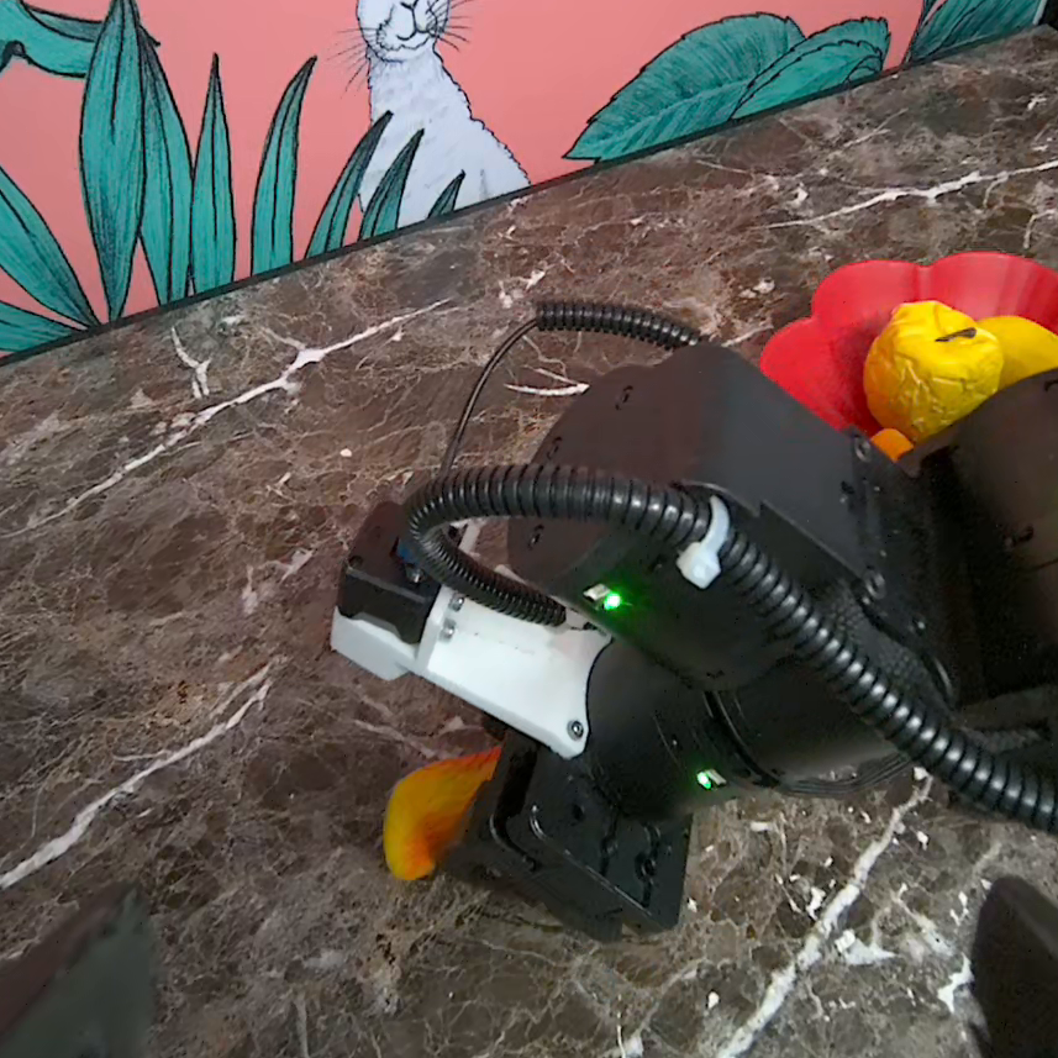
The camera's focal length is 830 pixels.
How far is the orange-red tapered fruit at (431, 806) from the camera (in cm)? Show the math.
True size: about 5.1 cm
Edges: (394, 876), (458, 756)
Size in the image = sqrt((458 - 394)^2 + (876 - 756)^2) = 136 px
Distance from the camera = focal length * true size / size in the image = 830 * 5.1 / 136 = 31.1 cm
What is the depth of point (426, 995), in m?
0.319
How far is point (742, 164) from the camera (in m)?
0.672
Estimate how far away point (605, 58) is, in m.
0.629
